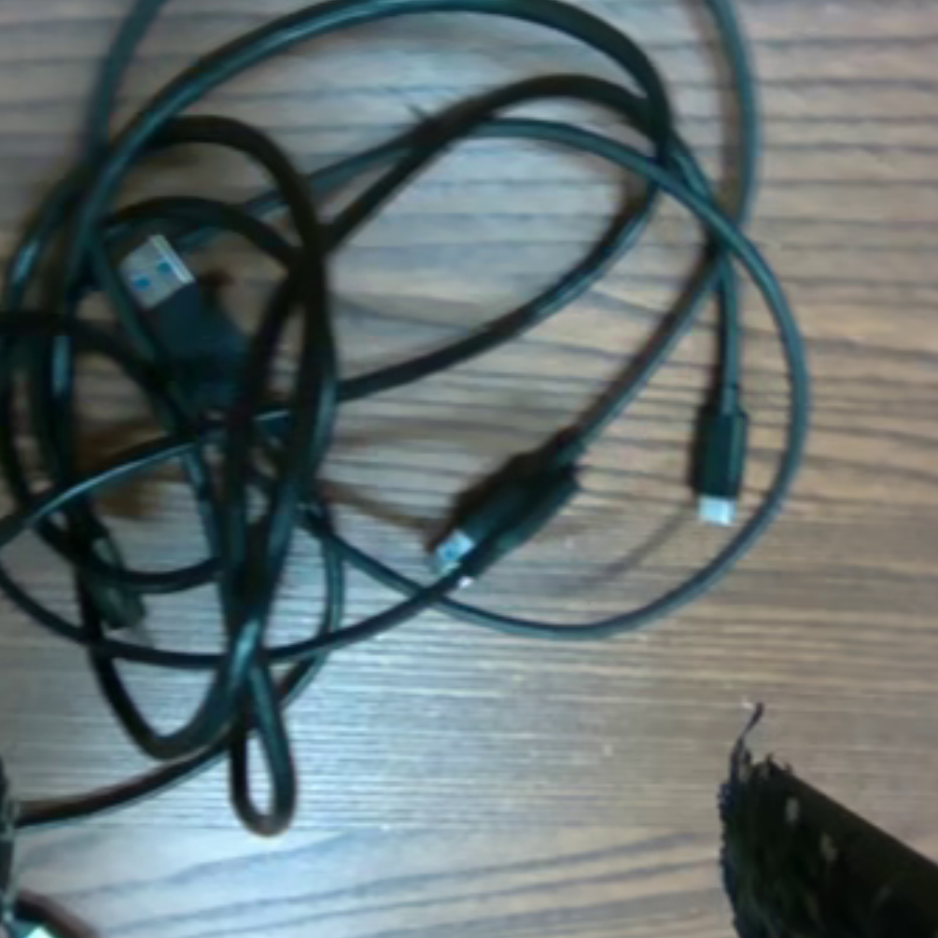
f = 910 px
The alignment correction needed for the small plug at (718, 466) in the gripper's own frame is 0.086 m to the right and 0.025 m down.
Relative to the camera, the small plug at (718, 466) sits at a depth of 0.230 m.
